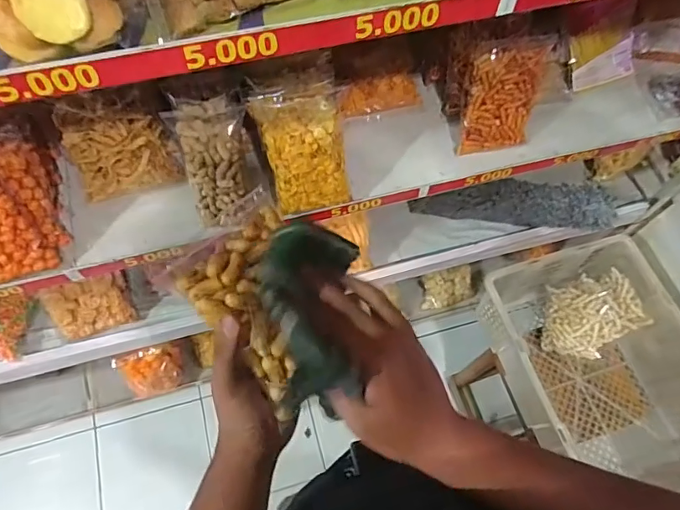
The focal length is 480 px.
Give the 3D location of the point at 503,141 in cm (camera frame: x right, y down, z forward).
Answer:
(23.8, -16.5, 70.4)

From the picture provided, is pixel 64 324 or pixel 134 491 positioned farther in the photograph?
pixel 134 491

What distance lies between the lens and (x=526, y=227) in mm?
969

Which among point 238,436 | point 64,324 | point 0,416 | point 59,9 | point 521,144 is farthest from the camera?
point 0,416

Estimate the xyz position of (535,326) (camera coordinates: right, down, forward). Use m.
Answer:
(0.443, 0.162, 1.096)

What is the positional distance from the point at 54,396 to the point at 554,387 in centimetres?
118.5

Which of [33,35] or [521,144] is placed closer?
[33,35]

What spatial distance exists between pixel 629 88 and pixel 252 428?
77.4cm

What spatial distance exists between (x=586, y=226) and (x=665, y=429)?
46.4 centimetres

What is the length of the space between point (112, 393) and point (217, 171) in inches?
36.00

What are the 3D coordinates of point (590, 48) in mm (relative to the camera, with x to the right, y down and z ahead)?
(398, -329, 768)

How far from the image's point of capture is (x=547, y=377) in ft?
3.48

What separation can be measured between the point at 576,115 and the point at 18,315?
0.99 m

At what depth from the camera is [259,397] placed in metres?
0.40

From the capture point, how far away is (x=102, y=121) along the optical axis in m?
0.59

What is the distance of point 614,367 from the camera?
1077mm

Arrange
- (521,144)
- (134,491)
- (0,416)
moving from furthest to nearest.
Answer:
(134,491) → (0,416) → (521,144)

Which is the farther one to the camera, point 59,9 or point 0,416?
point 0,416

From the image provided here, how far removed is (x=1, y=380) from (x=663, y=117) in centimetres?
121.0

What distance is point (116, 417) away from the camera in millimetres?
1403

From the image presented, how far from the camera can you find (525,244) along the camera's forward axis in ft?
3.28

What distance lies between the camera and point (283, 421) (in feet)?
1.29

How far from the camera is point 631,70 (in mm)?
777
